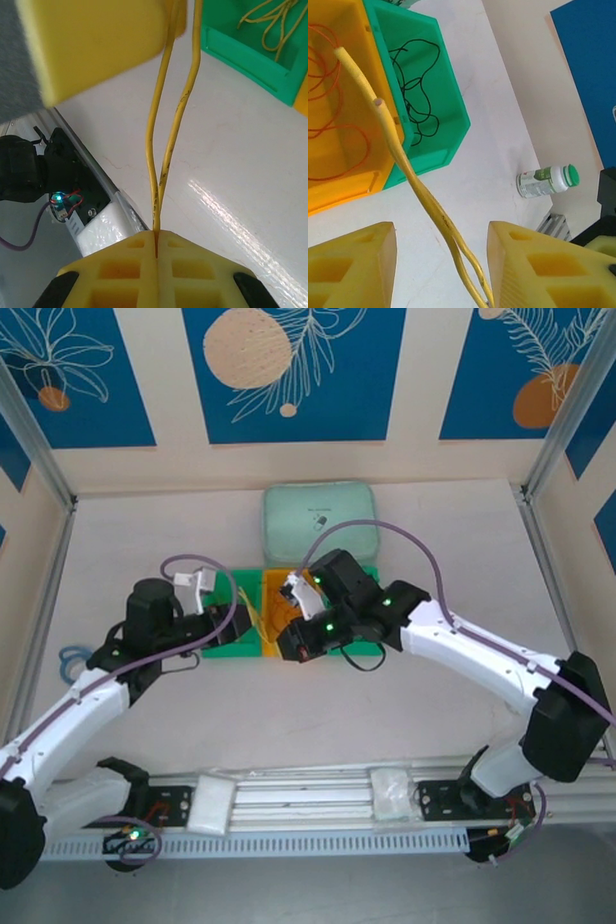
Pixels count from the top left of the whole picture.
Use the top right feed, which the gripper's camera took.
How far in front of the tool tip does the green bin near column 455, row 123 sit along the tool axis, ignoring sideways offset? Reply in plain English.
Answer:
Measured along the approach axis, the fingertips are short of the green bin near column 455, row 123 by 26 cm.
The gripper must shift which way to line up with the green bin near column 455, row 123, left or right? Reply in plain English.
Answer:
To center on the green bin near column 455, row 123, the arm must translate right.
